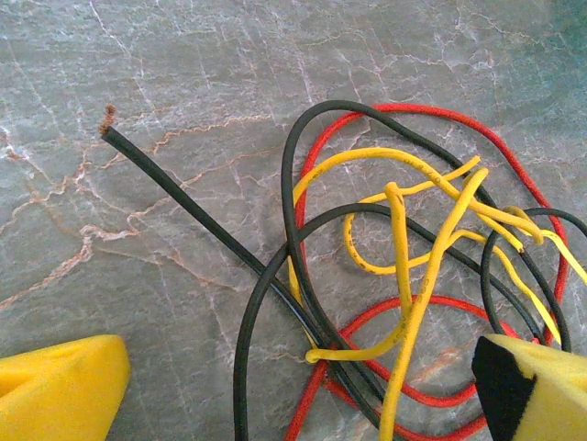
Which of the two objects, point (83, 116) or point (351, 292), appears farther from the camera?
point (351, 292)

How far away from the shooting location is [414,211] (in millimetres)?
143

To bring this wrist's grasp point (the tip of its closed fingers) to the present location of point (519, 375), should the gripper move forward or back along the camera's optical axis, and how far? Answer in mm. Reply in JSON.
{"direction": "back", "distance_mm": 18}

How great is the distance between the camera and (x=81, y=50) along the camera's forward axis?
0.344 feet

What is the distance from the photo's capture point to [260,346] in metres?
0.11

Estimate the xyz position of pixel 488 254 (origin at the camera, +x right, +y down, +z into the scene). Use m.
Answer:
(0.080, 0.013, 0.144)

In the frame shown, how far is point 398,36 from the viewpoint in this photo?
0.514ft

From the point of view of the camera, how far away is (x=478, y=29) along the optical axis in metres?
0.18

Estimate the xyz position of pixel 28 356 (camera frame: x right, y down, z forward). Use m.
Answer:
(-0.059, 0.030, 0.080)

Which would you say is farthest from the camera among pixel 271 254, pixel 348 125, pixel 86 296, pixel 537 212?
pixel 537 212

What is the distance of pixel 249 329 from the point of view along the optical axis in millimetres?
98

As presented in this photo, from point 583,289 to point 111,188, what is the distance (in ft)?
0.71

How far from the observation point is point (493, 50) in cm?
18.2

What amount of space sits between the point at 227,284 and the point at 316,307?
0.03 m

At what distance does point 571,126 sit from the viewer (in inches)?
7.79

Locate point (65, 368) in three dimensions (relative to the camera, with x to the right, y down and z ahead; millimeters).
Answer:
(-47, 31, 76)

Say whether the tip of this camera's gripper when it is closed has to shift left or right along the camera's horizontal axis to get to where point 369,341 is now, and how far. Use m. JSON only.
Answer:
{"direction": "right", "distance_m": 0.027}

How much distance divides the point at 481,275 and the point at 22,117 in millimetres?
162

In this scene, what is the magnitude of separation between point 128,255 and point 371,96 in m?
0.11

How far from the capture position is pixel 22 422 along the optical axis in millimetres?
64

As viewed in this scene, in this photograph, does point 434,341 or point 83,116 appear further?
point 434,341

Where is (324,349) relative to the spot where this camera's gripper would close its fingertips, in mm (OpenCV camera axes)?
(10, 5, 18)

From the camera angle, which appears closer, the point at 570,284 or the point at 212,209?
the point at 212,209

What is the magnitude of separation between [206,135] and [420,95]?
0.10 metres

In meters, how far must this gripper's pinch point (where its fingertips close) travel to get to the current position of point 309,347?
0.03

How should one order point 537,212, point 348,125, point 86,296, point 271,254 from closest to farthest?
1. point 86,296
2. point 271,254
3. point 348,125
4. point 537,212

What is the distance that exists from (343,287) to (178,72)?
0.09 m
